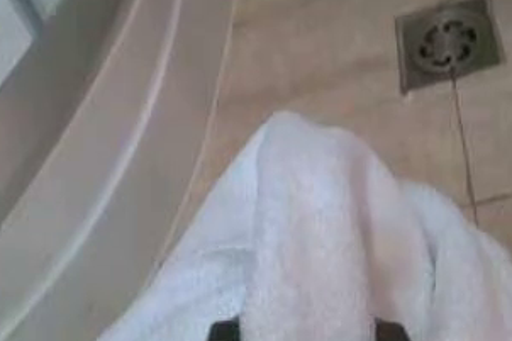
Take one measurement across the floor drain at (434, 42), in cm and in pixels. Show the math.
Real size ≈ 9.5 cm
Edges: (398, 53), (493, 27)
Size in pixels = √((493 - 398)² + (53 - 27)²) = 98 px
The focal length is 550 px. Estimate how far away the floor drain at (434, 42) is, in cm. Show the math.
Distance = focal length × real size / size in pixels = 550 × 9.5 / 98 = 53.3 cm
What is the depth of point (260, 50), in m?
0.671
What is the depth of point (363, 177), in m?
0.240
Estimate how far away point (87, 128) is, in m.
0.489
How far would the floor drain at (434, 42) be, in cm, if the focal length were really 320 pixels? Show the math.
Distance = focal length × real size / size in pixels = 320 × 9.5 / 98 = 31.0 cm
